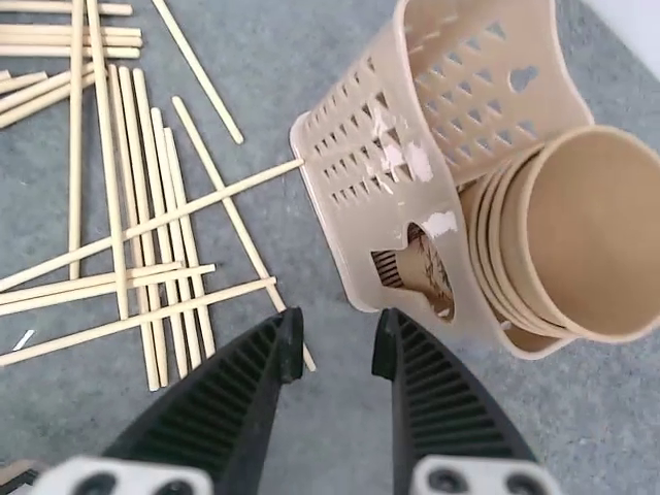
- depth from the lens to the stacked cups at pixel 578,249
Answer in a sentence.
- The camera sees the stacked cups at pixel 578,249 at a depth of 200 mm.
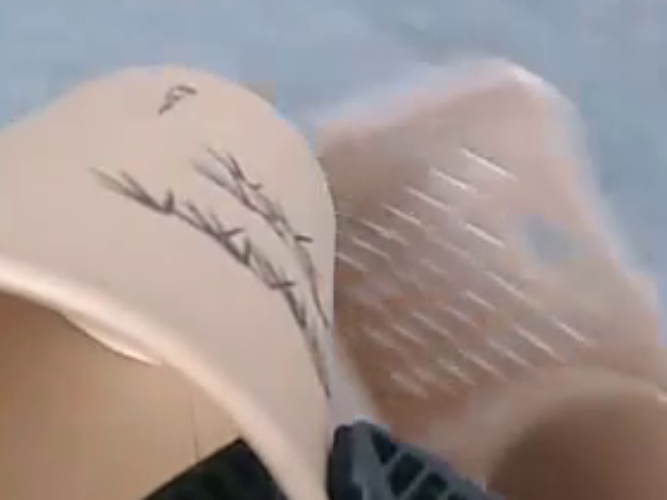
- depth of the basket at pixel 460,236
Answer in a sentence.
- The camera sees the basket at pixel 460,236 at a depth of 287 mm.
